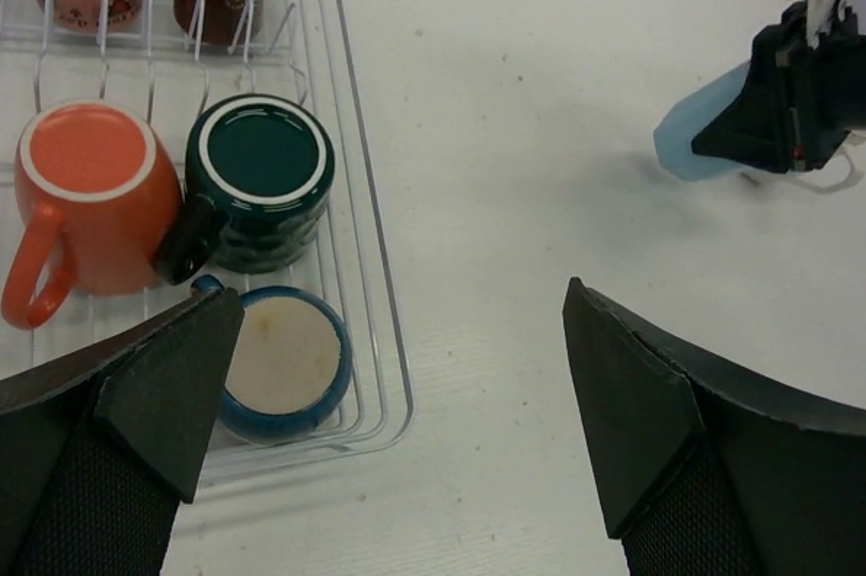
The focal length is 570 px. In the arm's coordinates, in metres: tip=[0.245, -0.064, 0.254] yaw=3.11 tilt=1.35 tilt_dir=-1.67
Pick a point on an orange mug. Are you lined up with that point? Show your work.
Orange mug: pixel (85, 191)
Where the gripper would land, going straight down: (306, 427)
Gap right in the picture ≈ -0.116 m
Gap up in the picture ≈ 0.087 m
Picture right, in the arm's axes = (cos(yaw), sin(yaw)) = (cos(3.11), sin(3.11)) = (-1.000, 0.032)
Picture up, in the arm's axes = (-sin(yaw), cos(yaw)) = (-0.032, -1.000)
Move = gap right · picture right + gap up · picture up = -0.116 · (-1.000, 0.032) + 0.087 · (-0.032, -1.000) = (0.113, -0.091) m
New position = tip + move = (0.245, -0.064) + (0.113, -0.091) = (0.358, -0.155) m
Distance to move = √(0.113² + (-0.091)²) = 0.145 m
Lined up (within 0.02 m)? 0.145 ≥ 0.02, so no
